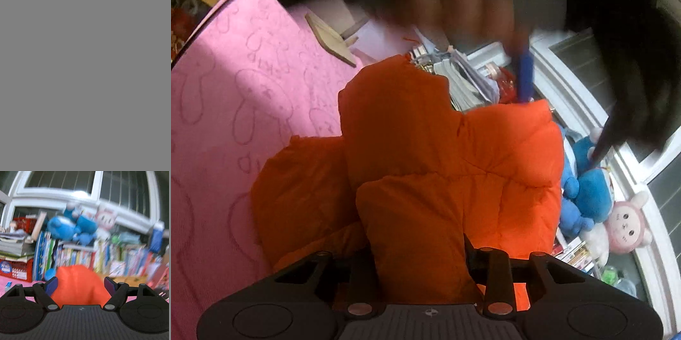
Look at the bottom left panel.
The distance between the lens and pixel (108, 242) is 641 mm.
From the viewpoint of this photo, the packed bookshelf seen at (108, 255) is 642 mm away.
The straight-line distance between pixel (15, 269) and the red crate seen at (10, 267) is 35 mm.
